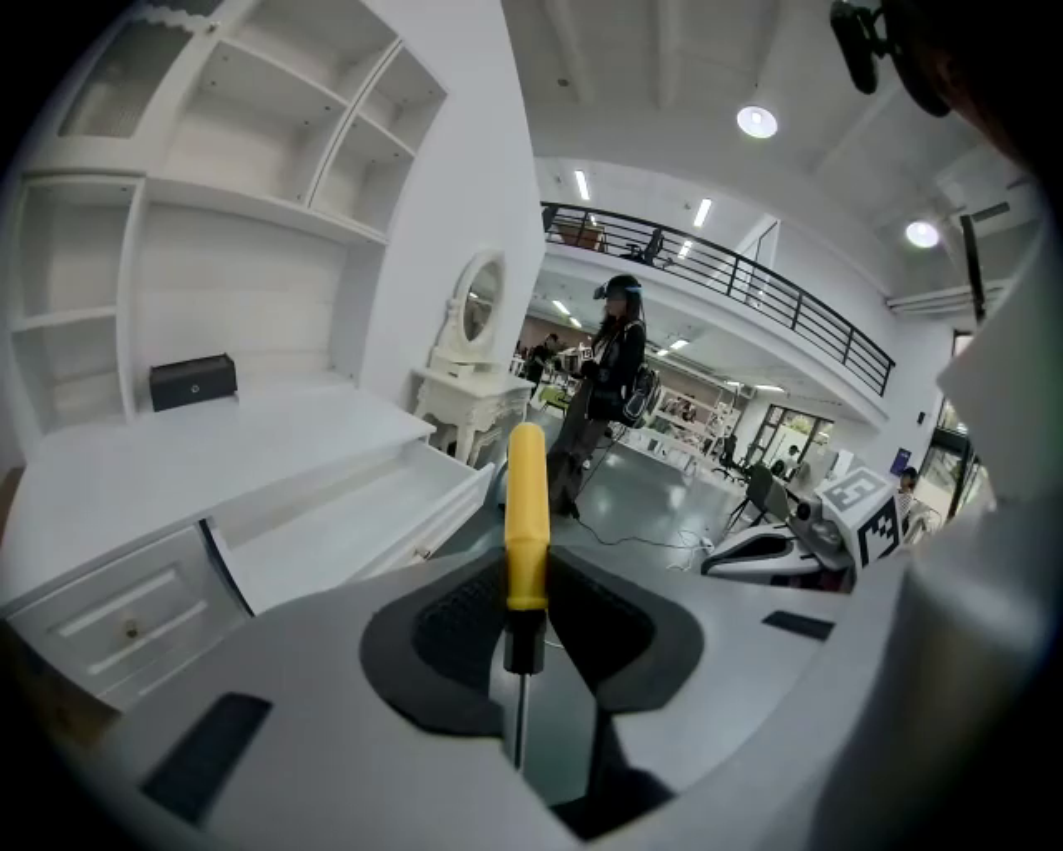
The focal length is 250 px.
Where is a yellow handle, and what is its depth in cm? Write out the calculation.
Location: (525, 489)
Edge pixels: (527, 424), (527, 609)
Size in the image = 609 − 424 = 185 px
True size ≈ 9.0 cm
Depth = focal length × true size / size in the image = 250 × 9.0 / 185 = 12.2 cm
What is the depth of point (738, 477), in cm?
442.7
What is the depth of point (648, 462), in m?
3.783
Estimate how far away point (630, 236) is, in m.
3.498
